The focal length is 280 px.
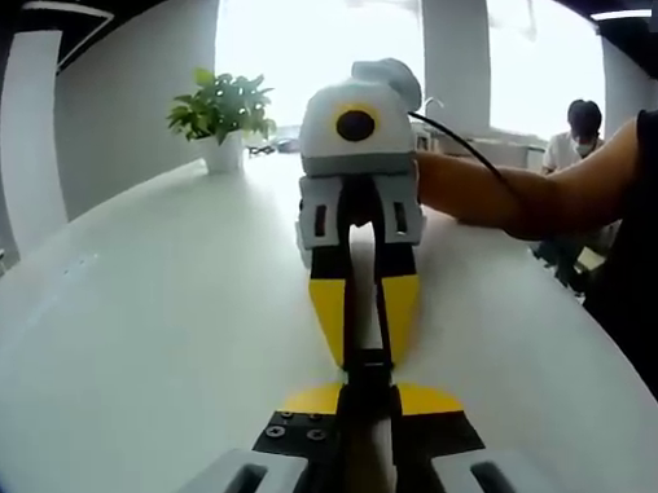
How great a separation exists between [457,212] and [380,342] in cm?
21.0

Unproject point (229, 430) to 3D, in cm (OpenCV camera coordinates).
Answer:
(-5.3, 9.0, 10.9)

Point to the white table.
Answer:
[130,360]

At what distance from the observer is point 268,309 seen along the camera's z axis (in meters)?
0.20

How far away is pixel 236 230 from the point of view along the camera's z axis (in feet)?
1.14

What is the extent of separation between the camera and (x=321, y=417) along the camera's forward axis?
0.261 feet

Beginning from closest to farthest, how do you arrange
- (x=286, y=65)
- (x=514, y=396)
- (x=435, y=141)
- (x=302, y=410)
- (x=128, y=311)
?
(x=302, y=410)
(x=514, y=396)
(x=128, y=311)
(x=435, y=141)
(x=286, y=65)

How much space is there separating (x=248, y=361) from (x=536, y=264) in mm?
269

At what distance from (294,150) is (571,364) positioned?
47.00 inches

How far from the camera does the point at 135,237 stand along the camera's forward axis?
376 millimetres

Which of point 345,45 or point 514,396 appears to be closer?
point 514,396

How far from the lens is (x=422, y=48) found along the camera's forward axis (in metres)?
1.73

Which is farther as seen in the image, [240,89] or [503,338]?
[240,89]

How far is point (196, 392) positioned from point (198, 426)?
0.93 inches

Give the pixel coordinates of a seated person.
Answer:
(573, 137)

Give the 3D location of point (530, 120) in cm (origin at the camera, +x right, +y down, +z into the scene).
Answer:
(181.8, -121.3, 184.8)

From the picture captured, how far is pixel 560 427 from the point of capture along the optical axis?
7.8 centimetres

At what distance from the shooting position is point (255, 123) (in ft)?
2.63

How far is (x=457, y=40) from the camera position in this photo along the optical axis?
5.309ft
